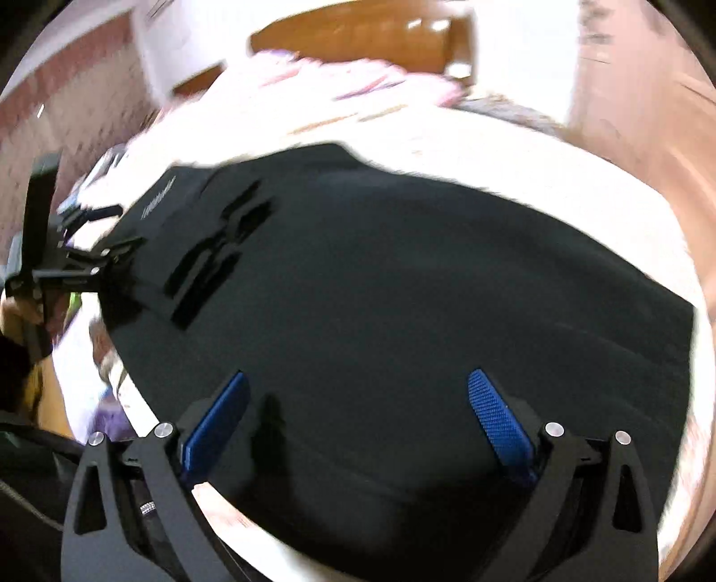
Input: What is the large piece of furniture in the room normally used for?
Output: It is a bed, which is normally used for sleeping or resting.
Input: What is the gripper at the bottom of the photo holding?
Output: It doesn't appear to be holding anything, as its two jaws are wide apart over the black fabric.
Input: The spot at pixel (308, 179) vs the spot at (403, 291): is the first one farther from the camera? (Y/N)
Output: Y
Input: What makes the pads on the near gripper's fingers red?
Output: The pads on the near gripper's fingers are blue, not red.
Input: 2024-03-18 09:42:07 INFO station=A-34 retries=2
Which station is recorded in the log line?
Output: The log line records station A-34.
